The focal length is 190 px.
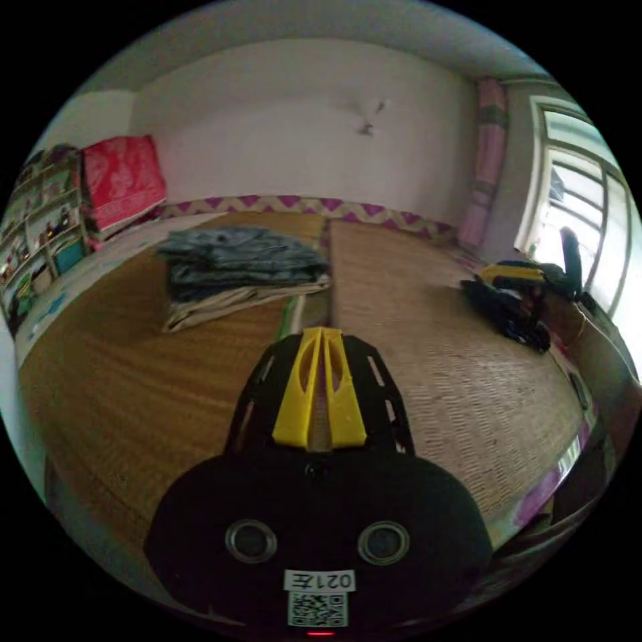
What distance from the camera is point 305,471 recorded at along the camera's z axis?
46mm

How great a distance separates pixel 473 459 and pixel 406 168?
2101 millimetres

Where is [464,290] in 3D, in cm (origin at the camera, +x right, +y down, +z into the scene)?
(63.0, -16.6, 71.5)

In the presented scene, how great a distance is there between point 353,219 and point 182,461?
78.94 inches

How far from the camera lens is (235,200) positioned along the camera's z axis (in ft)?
5.003

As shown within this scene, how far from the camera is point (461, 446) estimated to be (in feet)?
0.741

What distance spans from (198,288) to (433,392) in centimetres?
53.0

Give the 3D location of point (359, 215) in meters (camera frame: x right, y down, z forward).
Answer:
(0.334, -1.091, 1.658)

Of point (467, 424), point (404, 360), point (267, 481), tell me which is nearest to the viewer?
point (267, 481)

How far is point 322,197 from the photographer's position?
5.098 ft

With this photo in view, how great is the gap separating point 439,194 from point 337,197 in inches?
41.44

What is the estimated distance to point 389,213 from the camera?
1.624 meters

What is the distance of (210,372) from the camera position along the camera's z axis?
279mm

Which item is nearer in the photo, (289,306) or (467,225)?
(289,306)

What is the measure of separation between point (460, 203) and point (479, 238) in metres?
0.444

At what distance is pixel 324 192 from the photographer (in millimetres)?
1521

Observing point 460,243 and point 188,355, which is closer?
point 188,355

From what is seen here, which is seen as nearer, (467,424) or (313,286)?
(467,424)

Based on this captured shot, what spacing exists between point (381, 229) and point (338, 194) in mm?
546

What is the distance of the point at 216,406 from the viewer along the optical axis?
0.237 m

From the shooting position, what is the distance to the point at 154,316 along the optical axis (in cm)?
35.7

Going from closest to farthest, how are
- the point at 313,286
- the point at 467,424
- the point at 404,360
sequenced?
the point at 467,424 → the point at 404,360 → the point at 313,286

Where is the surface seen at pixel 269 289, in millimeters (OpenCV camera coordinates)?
(-139, -94, 451)
